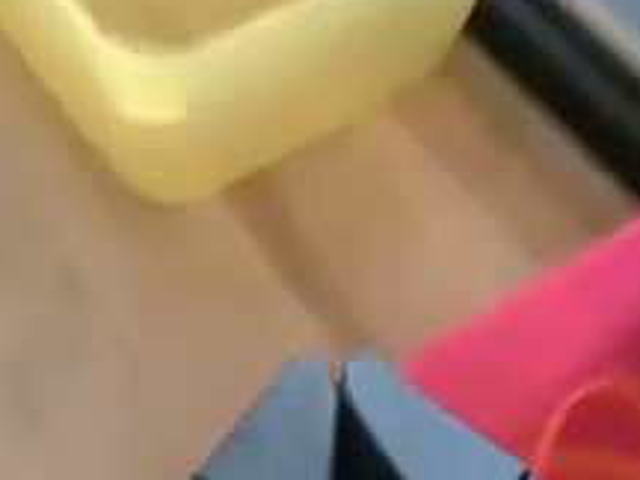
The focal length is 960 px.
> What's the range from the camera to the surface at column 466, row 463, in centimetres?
About 7.7 cm.
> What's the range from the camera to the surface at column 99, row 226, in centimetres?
About 24.8 cm.
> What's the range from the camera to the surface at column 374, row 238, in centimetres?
About 25.6 cm.
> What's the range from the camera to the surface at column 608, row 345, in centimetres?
About 22.5 cm.
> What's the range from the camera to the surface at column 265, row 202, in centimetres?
About 25.8 cm.
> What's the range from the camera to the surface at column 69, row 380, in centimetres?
About 22.4 cm.
